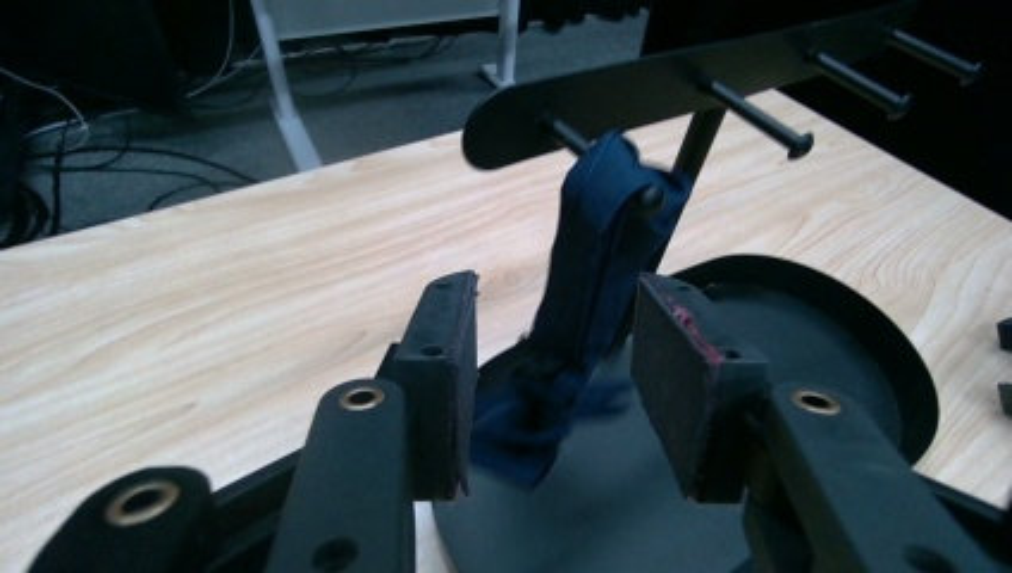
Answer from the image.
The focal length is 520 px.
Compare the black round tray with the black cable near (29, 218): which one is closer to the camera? the black round tray
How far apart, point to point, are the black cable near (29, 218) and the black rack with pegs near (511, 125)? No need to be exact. about 64 inches
